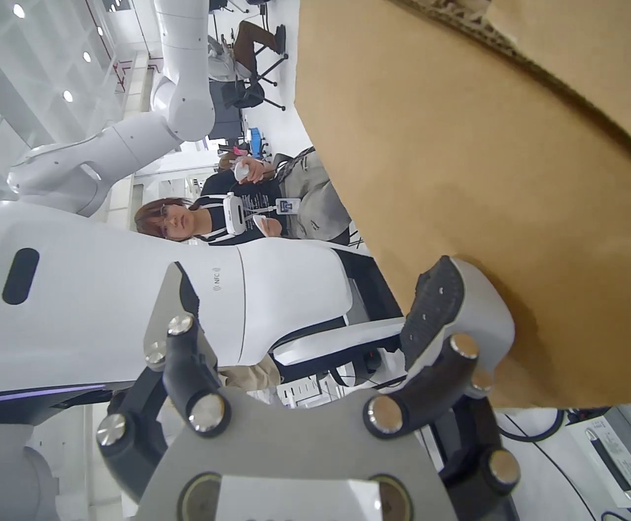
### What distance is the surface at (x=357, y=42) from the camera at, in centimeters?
12 centimeters

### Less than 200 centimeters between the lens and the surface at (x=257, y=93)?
no

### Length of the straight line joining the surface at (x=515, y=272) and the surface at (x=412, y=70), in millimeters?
89 millimeters

